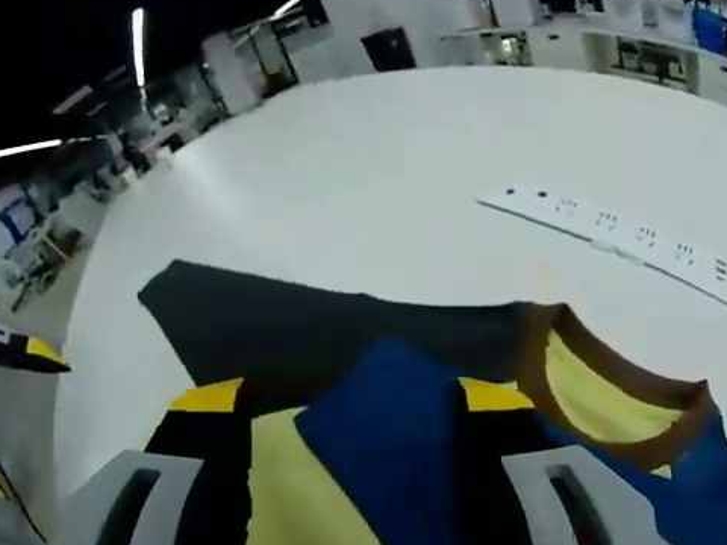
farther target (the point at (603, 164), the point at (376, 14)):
the point at (376, 14)
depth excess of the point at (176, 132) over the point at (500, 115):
151.1 inches
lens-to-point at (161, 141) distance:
165.8 inches
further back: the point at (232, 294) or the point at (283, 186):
the point at (283, 186)
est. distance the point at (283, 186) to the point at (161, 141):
209.0 inches
